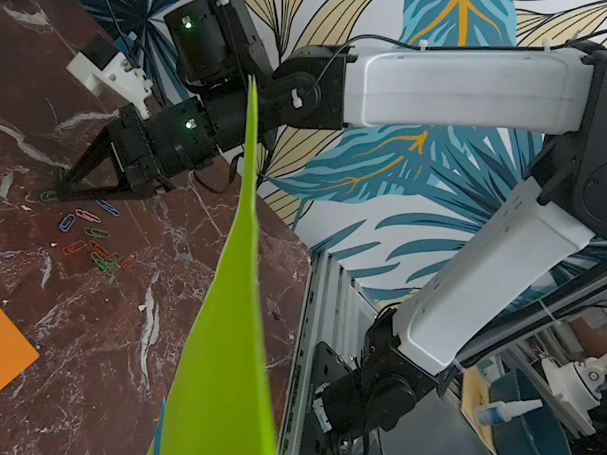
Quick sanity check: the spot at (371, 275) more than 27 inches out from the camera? Yep
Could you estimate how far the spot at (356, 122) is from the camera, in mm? Around 420 millimeters
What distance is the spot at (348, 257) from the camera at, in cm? Around 87.5 centimeters
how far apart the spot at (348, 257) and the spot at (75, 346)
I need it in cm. Around 55.5 centimeters
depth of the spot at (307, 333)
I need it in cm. Around 67.9 centimeters
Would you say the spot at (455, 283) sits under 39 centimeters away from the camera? Nope
